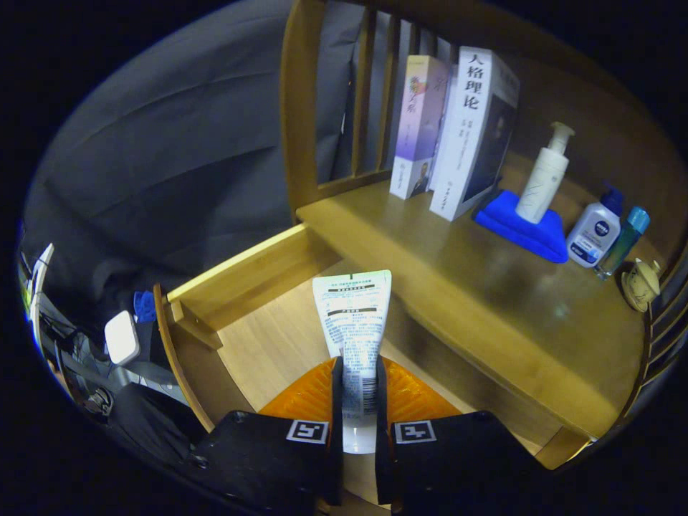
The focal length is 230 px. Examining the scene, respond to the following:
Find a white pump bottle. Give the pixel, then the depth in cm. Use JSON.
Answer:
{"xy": [545, 175], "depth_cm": 20.3}

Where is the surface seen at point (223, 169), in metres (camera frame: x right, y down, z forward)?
(-0.417, -0.347, 0.673)

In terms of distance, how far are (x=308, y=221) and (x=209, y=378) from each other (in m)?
0.229

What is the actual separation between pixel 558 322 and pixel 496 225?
0.158 m

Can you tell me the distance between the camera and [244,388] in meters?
0.212

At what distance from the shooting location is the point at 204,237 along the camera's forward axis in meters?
0.812

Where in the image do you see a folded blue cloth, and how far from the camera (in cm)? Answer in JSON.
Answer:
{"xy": [522, 226], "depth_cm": 23.1}

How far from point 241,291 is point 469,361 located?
0.837 feet

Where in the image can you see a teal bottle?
[625, 239]

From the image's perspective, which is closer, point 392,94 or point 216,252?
point 392,94

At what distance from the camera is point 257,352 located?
25.1cm

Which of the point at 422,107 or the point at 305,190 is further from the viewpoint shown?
the point at 305,190

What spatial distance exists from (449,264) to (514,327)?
3.78 inches

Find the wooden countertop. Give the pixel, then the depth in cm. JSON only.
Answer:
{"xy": [486, 287], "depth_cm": 19.1}

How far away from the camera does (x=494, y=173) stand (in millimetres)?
273

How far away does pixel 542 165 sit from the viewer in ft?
0.662

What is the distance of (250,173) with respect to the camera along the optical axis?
2.395 feet

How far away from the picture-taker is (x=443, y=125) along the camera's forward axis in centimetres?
22.8

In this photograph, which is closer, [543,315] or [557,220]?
[543,315]

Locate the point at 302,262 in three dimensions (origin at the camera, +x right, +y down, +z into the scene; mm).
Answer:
(-56, 7, 313)

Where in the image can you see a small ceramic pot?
(641, 282)

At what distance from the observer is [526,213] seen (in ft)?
0.821

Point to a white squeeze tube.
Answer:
[355,323]
